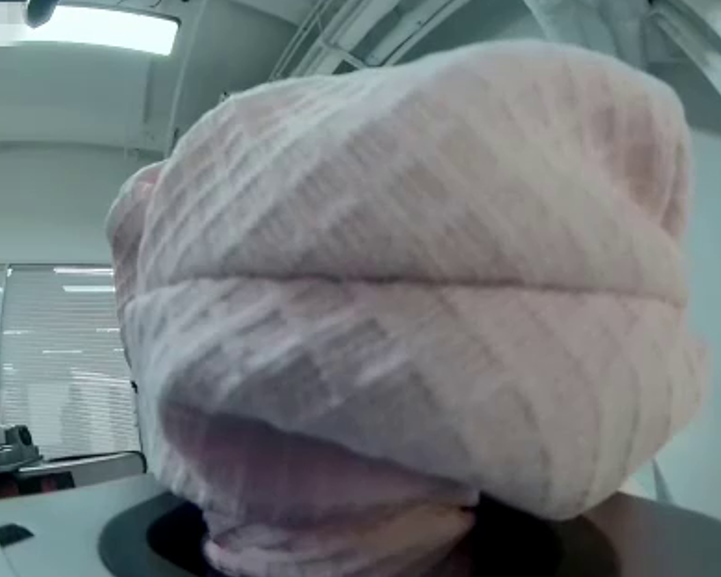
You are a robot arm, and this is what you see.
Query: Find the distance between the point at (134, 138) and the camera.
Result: ~77.3 in.
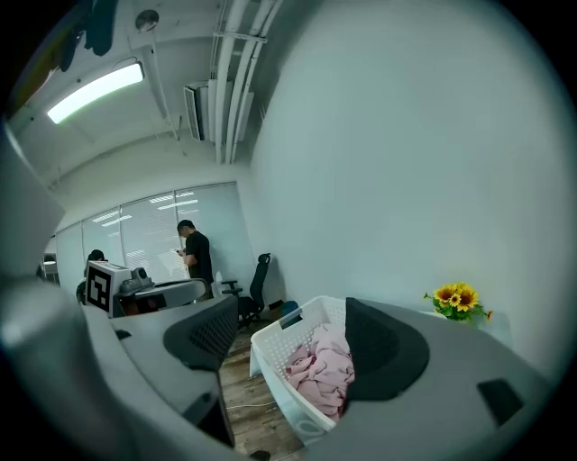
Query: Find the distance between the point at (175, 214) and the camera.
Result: ~71.4 in.
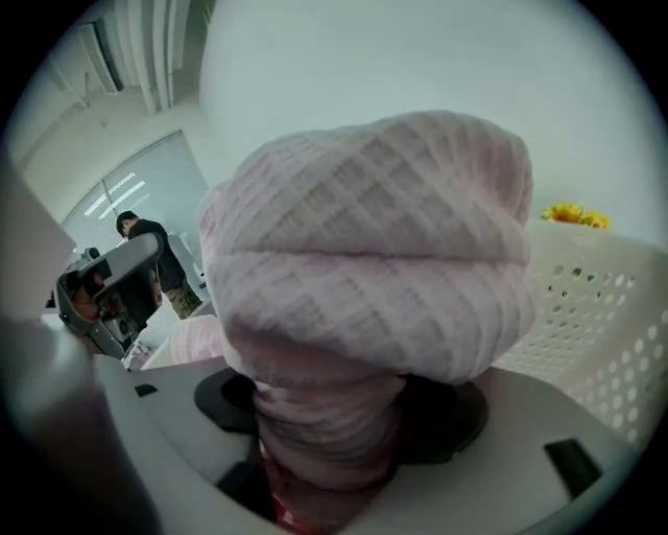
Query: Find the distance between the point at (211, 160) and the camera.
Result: ~50.6 in.
